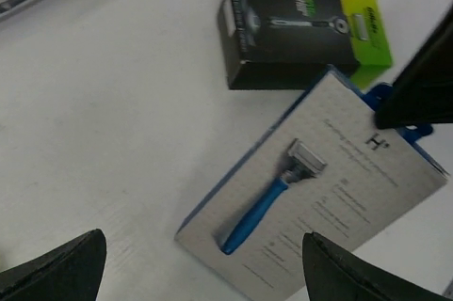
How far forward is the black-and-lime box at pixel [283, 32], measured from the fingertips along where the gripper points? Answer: 29.3 centimeters
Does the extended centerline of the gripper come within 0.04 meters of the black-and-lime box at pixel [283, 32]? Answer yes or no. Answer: no
